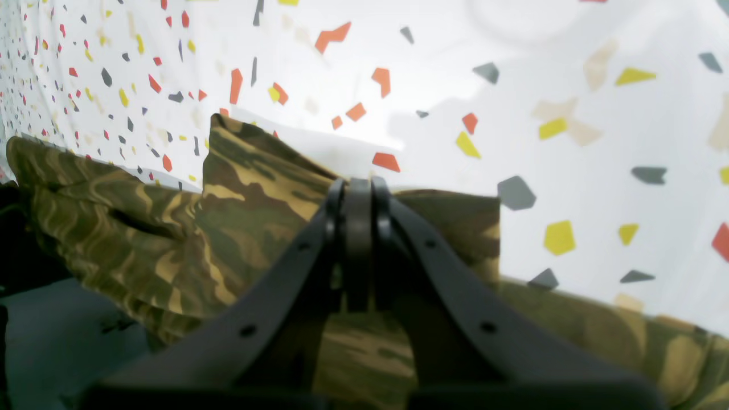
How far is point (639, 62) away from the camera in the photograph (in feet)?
0.298

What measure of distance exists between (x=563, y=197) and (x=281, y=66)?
13.8 centimetres

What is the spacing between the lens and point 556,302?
116 mm

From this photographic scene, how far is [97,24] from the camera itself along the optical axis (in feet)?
0.743

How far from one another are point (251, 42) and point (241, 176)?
0.069 metres

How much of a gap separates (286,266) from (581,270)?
0.103 m

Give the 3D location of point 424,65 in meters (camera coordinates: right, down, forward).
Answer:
(0.023, -0.055, 0.122)

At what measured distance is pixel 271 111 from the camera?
166 millimetres

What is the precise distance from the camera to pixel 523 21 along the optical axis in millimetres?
102

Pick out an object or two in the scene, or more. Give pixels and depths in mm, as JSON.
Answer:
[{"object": "T-shirt", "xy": [250, 188], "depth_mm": 164}]

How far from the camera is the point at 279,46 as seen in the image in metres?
0.153

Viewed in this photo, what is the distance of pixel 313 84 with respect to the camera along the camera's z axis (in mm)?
149

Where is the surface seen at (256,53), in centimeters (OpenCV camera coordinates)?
(-5.7, -7.9, 16.1)

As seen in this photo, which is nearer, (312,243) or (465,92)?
(312,243)

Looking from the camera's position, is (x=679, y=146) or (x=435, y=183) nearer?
(x=679, y=146)

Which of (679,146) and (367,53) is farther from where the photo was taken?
(367,53)

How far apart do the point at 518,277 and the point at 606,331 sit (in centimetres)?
3.3

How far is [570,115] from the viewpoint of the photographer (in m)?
0.102
